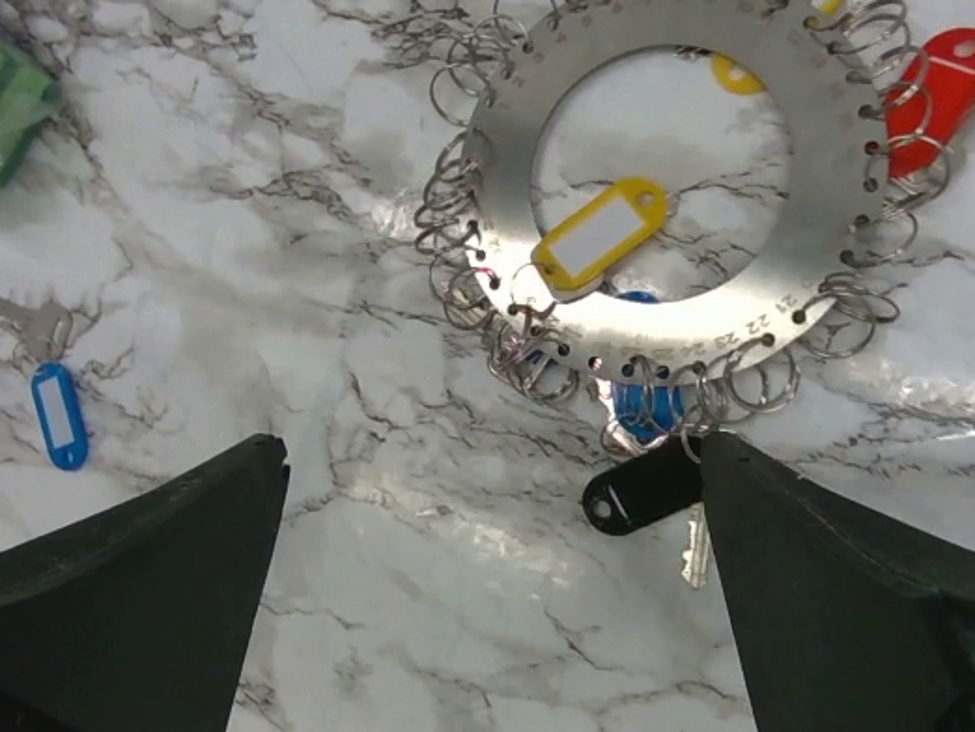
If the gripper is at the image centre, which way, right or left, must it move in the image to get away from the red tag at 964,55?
left
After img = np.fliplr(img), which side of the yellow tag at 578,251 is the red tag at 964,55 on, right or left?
left
